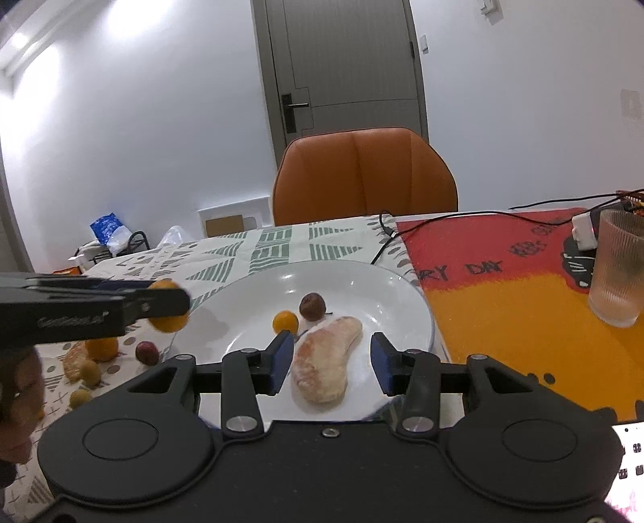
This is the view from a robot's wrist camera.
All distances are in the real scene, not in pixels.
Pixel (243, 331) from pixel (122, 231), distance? 75.8 inches
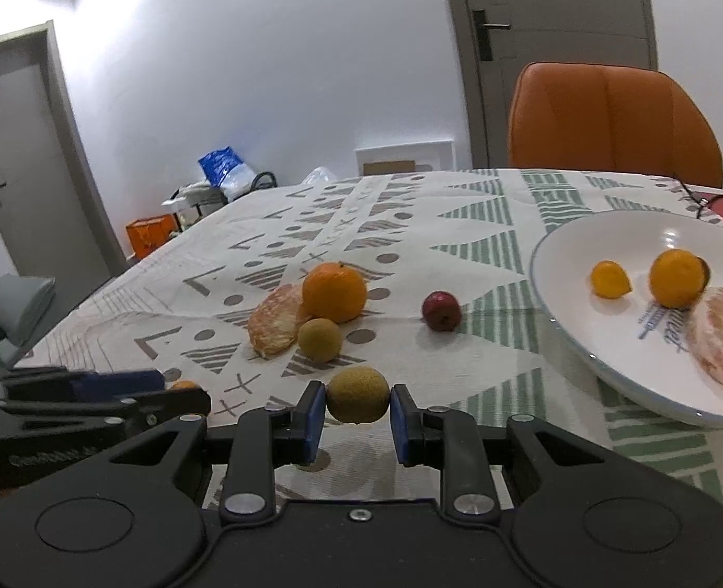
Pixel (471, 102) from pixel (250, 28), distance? 43.7 inches
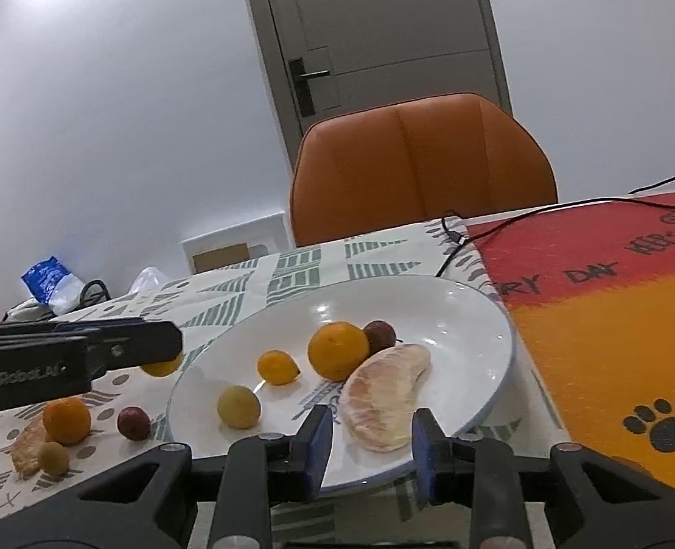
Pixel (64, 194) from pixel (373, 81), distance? 55.9 inches
